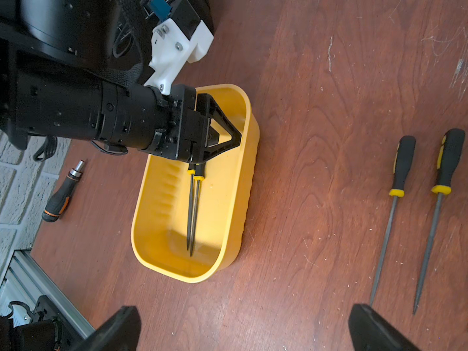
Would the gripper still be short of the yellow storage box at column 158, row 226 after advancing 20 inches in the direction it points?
no

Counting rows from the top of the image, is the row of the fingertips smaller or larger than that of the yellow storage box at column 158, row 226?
The row number is larger for the fingertips.

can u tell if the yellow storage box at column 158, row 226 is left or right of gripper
Going by the photo, left.

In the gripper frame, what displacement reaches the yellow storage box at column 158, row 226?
The gripper should go 5.6 inches left, 4.5 inches down and 9.2 inches forward.

